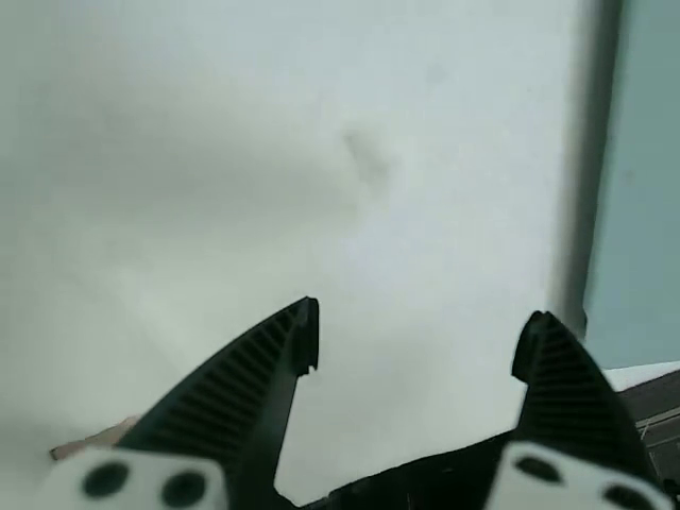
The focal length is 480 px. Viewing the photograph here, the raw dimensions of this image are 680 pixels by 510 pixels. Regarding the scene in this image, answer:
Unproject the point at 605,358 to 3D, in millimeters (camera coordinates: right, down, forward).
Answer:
(112, 46, 201)

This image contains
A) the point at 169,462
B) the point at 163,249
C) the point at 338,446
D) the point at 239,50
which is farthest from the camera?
the point at 338,446

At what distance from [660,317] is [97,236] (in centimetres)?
23.5

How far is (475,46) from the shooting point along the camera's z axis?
16.6 cm

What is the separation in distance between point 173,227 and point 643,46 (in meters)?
0.183

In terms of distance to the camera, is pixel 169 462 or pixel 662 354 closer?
pixel 169 462

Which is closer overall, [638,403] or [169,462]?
[169,462]

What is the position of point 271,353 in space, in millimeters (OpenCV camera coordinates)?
(-14, 24, 109)

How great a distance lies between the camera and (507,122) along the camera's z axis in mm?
177

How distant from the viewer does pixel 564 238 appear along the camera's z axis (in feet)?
0.640

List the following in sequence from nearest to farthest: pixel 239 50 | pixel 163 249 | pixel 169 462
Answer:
pixel 169 462, pixel 239 50, pixel 163 249

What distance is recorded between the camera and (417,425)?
246mm

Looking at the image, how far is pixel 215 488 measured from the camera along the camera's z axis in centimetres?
7.3

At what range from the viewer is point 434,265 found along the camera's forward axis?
0.205 metres

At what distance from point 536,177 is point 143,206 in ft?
0.518

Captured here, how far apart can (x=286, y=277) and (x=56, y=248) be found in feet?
0.335

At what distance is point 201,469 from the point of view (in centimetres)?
7.5

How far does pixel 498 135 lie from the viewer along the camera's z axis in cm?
17.9

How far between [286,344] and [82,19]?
142mm

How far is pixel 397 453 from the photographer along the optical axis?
25.6cm

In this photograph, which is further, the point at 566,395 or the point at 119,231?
the point at 119,231

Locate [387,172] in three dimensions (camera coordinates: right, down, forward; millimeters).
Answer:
(21, -30, 189)

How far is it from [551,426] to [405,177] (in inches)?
4.74
